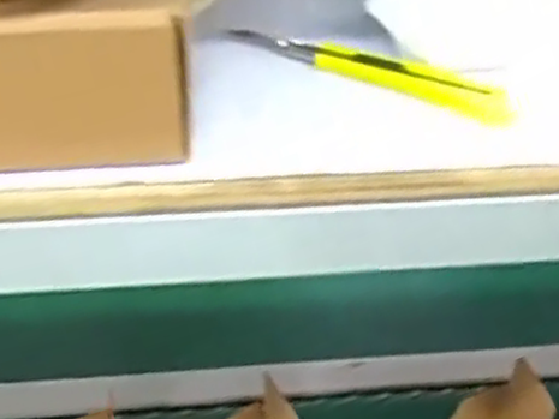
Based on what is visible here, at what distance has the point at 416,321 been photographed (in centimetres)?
131.6

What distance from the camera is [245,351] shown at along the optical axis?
4.625 ft

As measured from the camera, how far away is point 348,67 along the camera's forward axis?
1.459 ft

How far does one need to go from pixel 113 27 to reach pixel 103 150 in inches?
2.29

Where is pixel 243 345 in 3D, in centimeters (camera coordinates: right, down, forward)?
(-5.8, 22.0, 141.2)

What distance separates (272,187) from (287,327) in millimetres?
1025

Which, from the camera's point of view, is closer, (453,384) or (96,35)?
(96,35)

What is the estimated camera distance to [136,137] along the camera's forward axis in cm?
37.9

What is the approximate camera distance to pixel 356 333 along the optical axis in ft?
4.426

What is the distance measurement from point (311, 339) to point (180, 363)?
225 millimetres

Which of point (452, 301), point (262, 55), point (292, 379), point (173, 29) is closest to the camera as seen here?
point (173, 29)

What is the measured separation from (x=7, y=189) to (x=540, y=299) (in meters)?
1.027

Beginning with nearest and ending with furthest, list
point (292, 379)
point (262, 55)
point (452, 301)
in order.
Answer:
point (262, 55), point (292, 379), point (452, 301)

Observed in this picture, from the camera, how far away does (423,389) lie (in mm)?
991

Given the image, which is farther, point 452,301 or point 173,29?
point 452,301

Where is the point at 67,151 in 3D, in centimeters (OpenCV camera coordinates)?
(-9.1, -2.5, 38.7)

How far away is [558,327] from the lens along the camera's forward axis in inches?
49.61

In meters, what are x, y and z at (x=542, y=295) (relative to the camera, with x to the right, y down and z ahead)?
(0.385, 0.126, 1.259)

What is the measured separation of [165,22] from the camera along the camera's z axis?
345mm

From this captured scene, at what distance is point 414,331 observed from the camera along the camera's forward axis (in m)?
1.326

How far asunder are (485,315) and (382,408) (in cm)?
37.3

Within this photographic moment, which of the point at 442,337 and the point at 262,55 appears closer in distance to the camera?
the point at 262,55

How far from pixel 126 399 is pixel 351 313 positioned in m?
0.476
